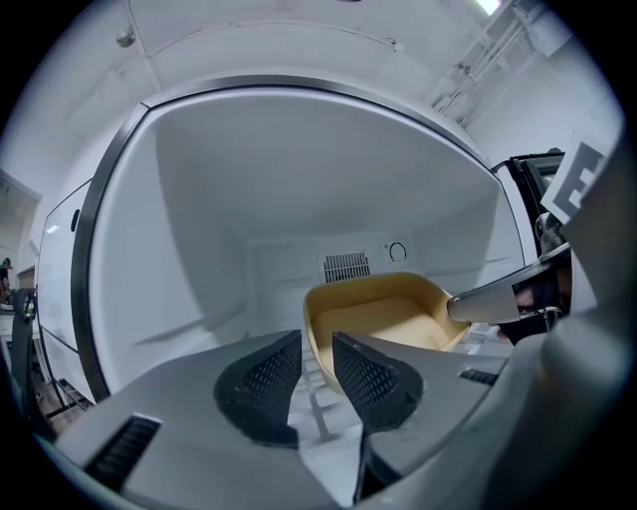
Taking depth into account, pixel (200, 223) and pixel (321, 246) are 18.8 centimeters apart.
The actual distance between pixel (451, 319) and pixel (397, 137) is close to 19.4 centimeters.
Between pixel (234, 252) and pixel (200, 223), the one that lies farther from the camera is pixel (234, 252).
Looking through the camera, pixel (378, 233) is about 28.3 centimeters away.
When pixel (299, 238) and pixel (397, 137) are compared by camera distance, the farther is pixel (299, 238).
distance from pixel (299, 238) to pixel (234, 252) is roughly 10.8 centimeters
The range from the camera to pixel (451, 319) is 13.5 centimeters.
